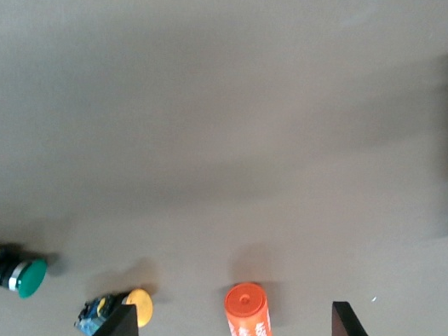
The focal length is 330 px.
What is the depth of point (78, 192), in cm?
29.6
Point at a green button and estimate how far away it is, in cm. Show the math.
Position in the image: (30, 279)
Edges: (20, 273), (40, 283)
Apparent size = sqrt((40 - 20)**2 + (283 - 273)**2) = 22 px
True size ~ 2.2 cm
Distance = focal length * true size / apparent size = 330 * 2.2 / 22 = 33.0 cm
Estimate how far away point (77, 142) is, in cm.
26.9
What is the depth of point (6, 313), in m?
0.386
